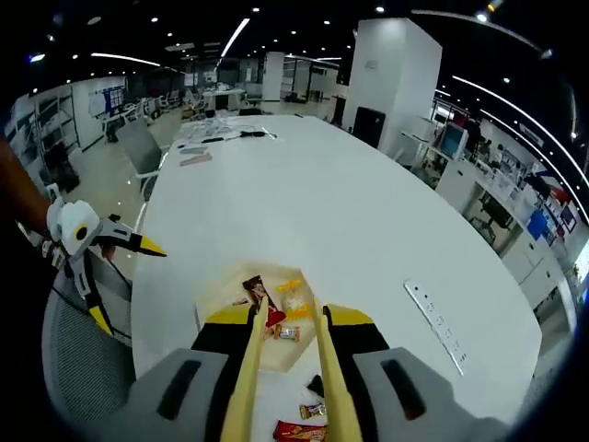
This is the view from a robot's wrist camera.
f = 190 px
Q1. Please verify whether the lens is less than 300 millimeters from the spot at x=387, y=200.
Options: Yes | No
A1. No

Q2. Please verify whether the lens is less than 800 millimeters from the spot at x=273, y=200.
Options: Yes | No
A2. Yes

Q3. Please verify whether the lens is less than 2000 millimeters from the spot at x=319, y=87.
Options: No | Yes
A3. No

Q4. Please verify whether the lens is less than 200 millimeters from the spot at x=163, y=330.
Options: Yes | No
A4. No

Q5. Please verify whether the lens is less than 1000 millimeters from the spot at x=235, y=242.
Options: Yes | No
A5. Yes

Q6. Please verify whether the lens is less than 370 millimeters from the spot at x=171, y=155.
Options: Yes | No
A6. No

